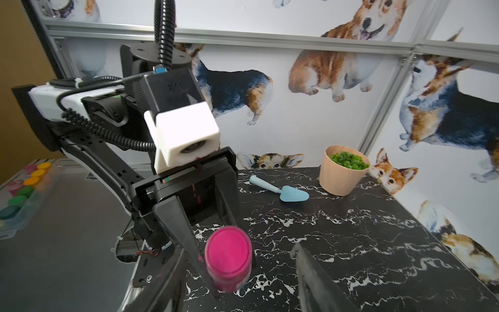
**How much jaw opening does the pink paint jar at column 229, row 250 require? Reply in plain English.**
The pink paint jar at column 229, row 250: about 30 millimetres.

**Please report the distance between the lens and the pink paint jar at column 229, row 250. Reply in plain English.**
It's about 113 millimetres away.

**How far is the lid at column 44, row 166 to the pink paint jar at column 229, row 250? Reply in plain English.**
Best guess: 806 millimetres.

